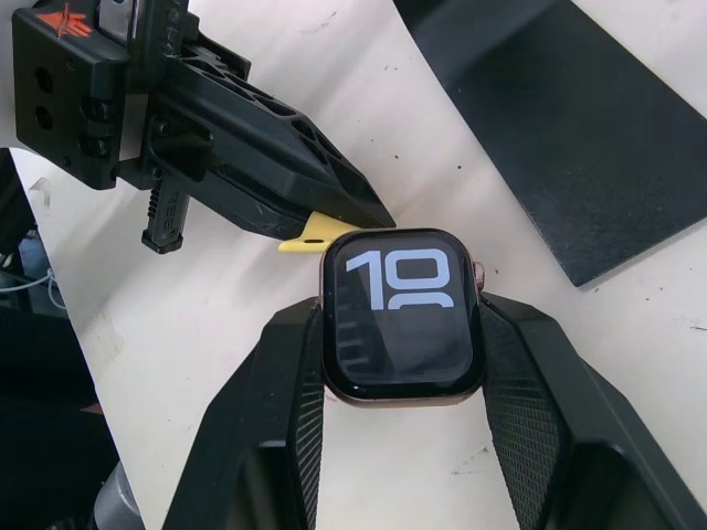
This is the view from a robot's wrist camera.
Let me know the depth of the spot at pixel (122, 115). [inches] Digits only.
=> 4.6
What is the distance between the camera and the spot at pixel (362, 405) in inches? Digits only.
=> 3.5
I'd like the distance from the camera to the spot at pixel (120, 337). [inches] Digits only.
=> 9.5
What's the distance from my viewpoint to the spot at pixel (260, 124) in inches? Digits only.
=> 4.4
How far is the spot at pixel (594, 43) from me, looking through this camera in inches? Digits only.
=> 6.1
How far is the spot at pixel (669, 233) from me, looking through this camera in inches? Digits only.
=> 5.0
At what distance from the camera does the spot at pixel (470, 136) appear in inches? Digits only.
=> 6.8
